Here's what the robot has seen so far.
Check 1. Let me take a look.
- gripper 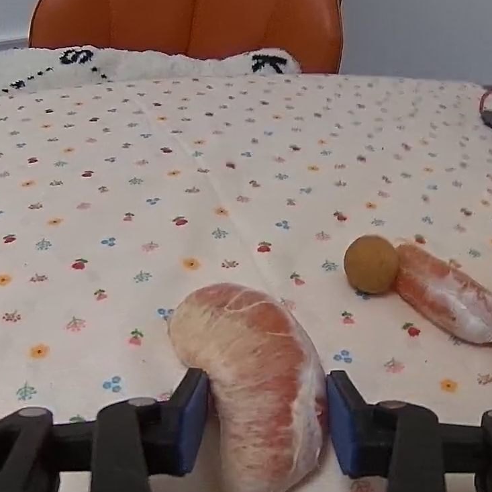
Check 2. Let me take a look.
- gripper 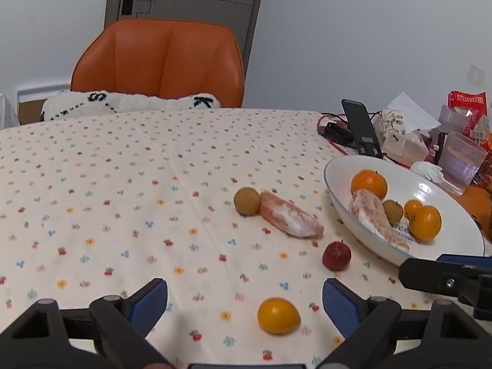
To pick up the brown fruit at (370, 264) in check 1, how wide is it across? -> Maybe 2.5 cm.
